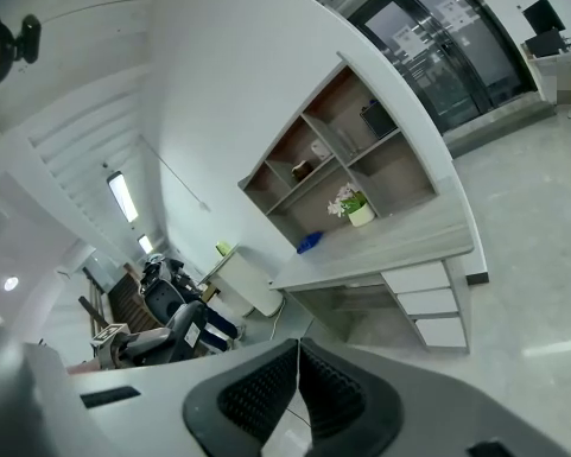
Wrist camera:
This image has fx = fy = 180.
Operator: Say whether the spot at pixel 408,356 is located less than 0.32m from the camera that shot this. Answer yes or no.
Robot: no
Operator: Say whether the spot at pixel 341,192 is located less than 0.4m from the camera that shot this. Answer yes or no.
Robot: no
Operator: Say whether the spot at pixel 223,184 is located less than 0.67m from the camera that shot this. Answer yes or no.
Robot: no
